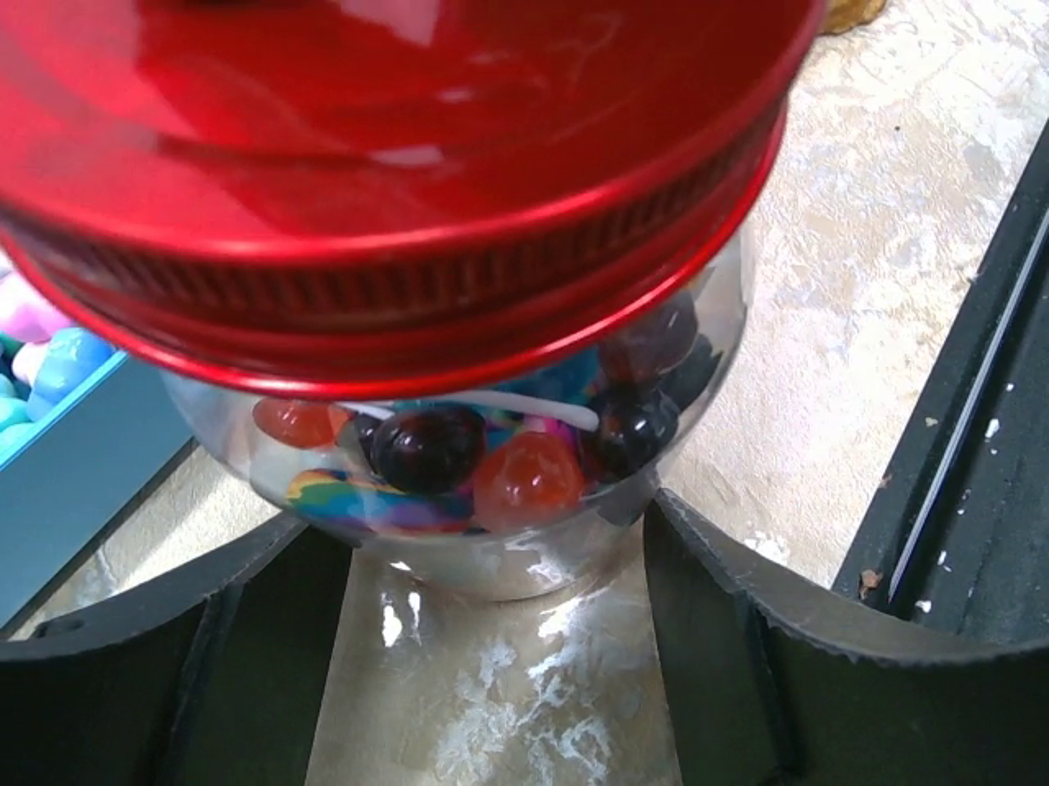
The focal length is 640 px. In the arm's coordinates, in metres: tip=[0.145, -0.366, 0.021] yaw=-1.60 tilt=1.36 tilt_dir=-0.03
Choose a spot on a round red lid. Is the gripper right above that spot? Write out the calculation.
Round red lid: at (304, 197)
Where the gripper would land: (499, 503)
Offset right in the picture ≈ -0.008 m
Offset up in the picture ≈ -0.019 m (measured in the arm's xy plane; from this camera angle, the point appears above the landing spot)
Picture right, in the arm's axes = (cos(yaw), sin(yaw)) = (cos(-1.60), sin(-1.60)) = (-0.029, -1.000)
Picture up, in the arm's axes = (-sin(yaw), cos(yaw)) = (1.000, -0.029)
Move = offset right · picture right + offset up · picture up = -0.008 · (-0.029, -1.000) + (-0.019) · (1.000, -0.029) = (-0.019, 0.009) m
Target = tip + move = (0.145, -0.366) + (-0.019, 0.009) = (0.126, -0.357) m
Distance to move = √((-0.019)² + 0.009²) = 0.021 m
Lined up (within 0.02 m)? 0.021 ≥ 0.02, so no
